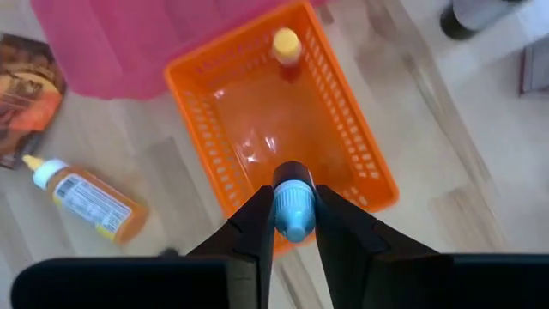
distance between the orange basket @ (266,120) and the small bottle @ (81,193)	17 centimeters
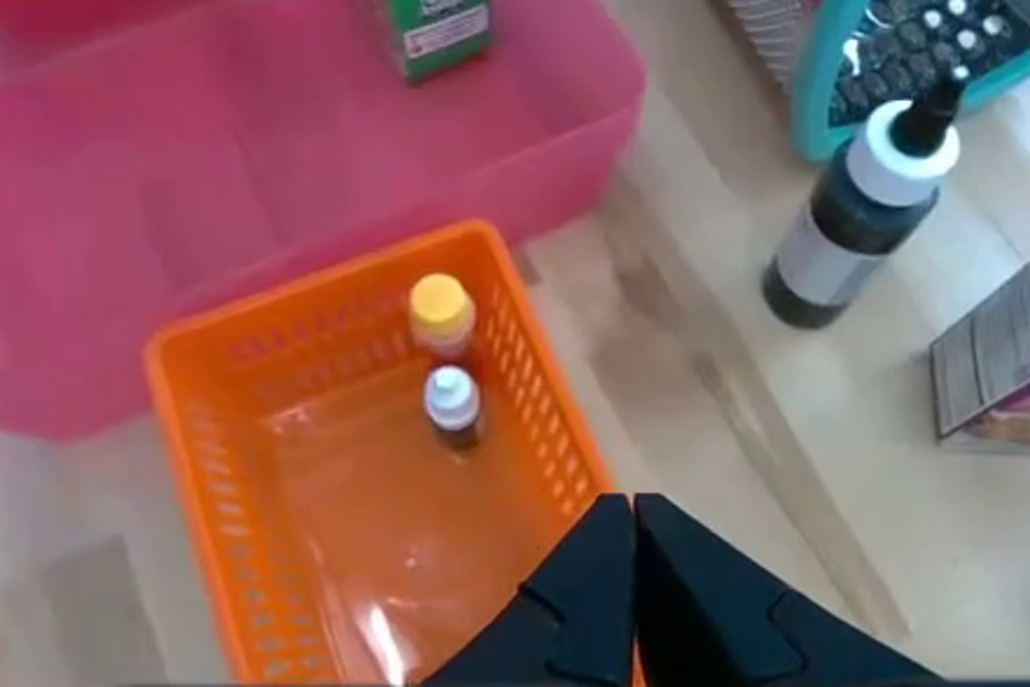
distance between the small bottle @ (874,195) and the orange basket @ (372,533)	19 centimeters
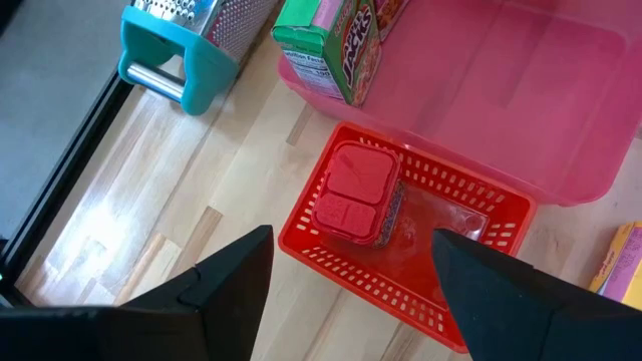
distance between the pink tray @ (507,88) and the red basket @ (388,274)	20 centimeters
